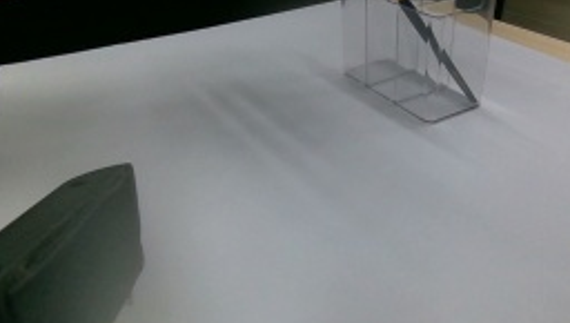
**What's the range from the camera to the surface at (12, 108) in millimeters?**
~463 millimeters.

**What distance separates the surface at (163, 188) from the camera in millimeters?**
~331 millimeters.

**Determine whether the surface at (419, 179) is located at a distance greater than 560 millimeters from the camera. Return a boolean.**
False

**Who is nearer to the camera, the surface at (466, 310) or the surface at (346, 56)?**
The surface at (466, 310).

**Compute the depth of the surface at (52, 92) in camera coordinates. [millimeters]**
~485 millimeters.

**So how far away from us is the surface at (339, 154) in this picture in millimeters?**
~346 millimeters.

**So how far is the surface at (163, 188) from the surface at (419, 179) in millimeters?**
~170 millimeters.

